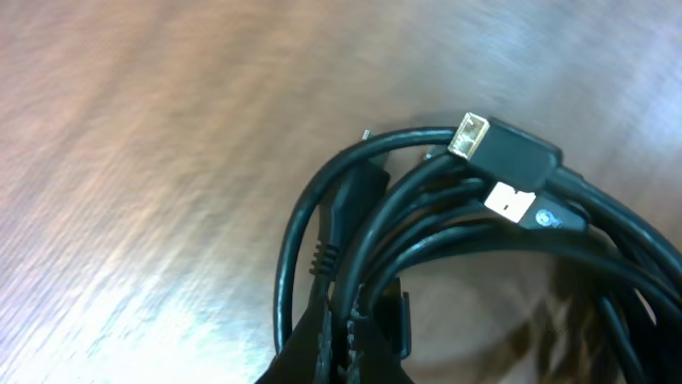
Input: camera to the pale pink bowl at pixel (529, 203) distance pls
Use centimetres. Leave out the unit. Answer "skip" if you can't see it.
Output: skip
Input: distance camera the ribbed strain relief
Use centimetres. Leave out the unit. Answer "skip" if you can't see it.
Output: 10.6
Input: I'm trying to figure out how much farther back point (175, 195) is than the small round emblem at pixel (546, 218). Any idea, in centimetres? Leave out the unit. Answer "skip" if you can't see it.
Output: 3.0
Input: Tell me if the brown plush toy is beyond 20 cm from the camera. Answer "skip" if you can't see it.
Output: skip
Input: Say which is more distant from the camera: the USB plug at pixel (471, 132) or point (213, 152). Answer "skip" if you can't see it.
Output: point (213, 152)
